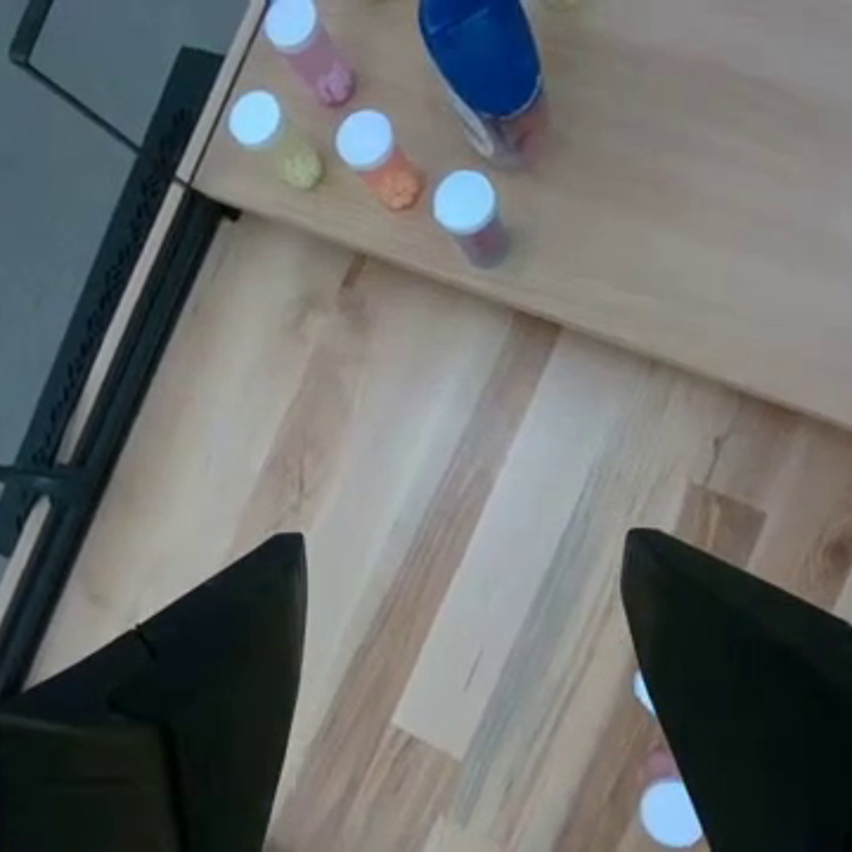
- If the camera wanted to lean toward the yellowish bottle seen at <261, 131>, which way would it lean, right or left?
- Left.
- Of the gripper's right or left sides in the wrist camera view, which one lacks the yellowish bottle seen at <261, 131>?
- Right.
